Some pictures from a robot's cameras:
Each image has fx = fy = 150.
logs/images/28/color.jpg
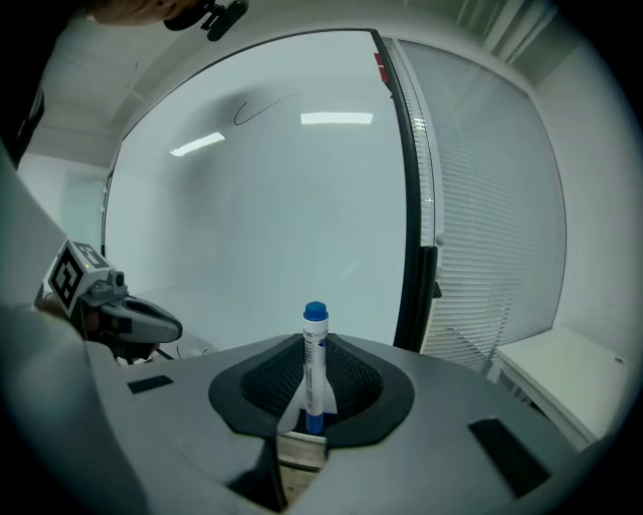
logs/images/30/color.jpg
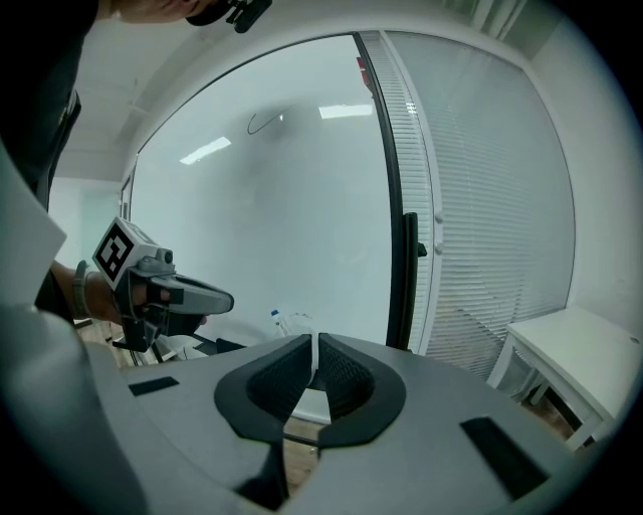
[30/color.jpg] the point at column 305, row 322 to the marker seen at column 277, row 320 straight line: 6 cm
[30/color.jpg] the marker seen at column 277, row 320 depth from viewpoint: 30 cm
